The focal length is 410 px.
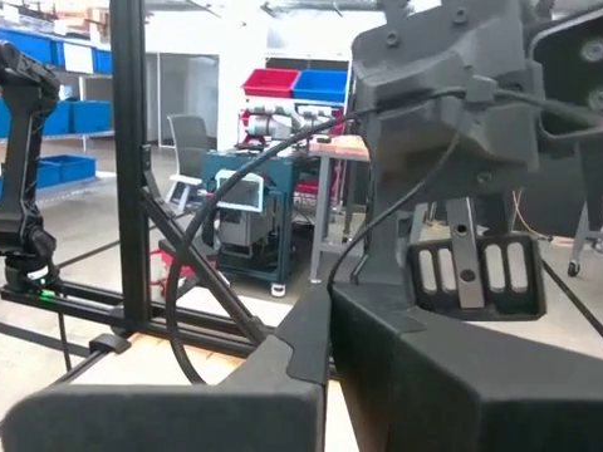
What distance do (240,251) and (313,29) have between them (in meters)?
3.018

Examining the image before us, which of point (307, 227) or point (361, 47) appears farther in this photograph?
point (307, 227)

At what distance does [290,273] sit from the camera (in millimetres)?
2859

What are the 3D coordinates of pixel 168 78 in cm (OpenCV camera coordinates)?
(-167.0, -185.4, 503.6)

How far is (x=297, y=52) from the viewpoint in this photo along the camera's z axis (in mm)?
4555

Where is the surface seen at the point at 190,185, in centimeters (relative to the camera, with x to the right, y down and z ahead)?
(-77.8, -28.4, 280.9)

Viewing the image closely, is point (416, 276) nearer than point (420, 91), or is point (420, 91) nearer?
point (420, 91)

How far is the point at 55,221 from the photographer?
11.924 ft

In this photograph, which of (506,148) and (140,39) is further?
(140,39)

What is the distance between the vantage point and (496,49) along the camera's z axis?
143 millimetres

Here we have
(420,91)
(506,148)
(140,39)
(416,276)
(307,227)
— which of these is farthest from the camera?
(307,227)

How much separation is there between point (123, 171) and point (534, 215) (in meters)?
4.383

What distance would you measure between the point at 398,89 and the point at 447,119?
0.018m

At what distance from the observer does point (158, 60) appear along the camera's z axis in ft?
16.211

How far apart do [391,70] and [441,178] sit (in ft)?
0.153

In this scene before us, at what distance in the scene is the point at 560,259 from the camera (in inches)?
142.91

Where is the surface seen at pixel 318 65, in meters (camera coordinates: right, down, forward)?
(0.183, -1.781, 4.524)

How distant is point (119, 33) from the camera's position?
51.6 centimetres

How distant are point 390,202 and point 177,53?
5.467 metres

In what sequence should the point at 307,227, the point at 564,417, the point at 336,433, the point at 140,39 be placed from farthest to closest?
the point at 307,227 > the point at 140,39 > the point at 336,433 > the point at 564,417

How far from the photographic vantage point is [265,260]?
2742mm

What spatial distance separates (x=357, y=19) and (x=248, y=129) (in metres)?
2.620

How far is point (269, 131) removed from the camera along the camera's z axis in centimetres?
248.6
